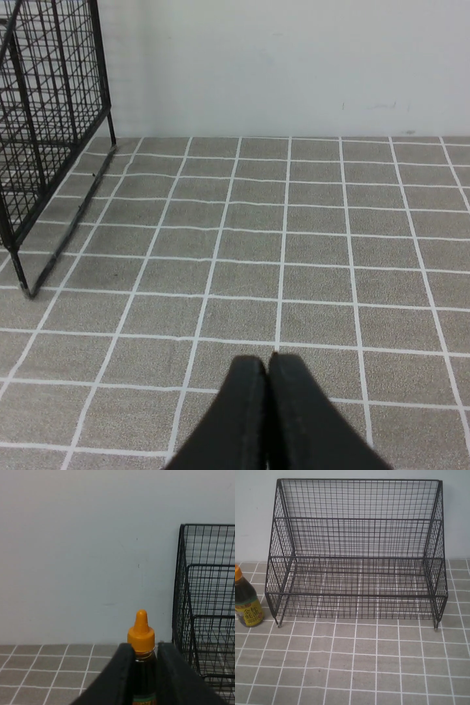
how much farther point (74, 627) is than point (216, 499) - 8.9 cm
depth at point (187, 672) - 8.9 cm
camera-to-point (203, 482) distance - 47.1 cm
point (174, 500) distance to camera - 48.1 cm
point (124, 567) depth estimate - 52.2 cm
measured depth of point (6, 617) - 56.1 cm
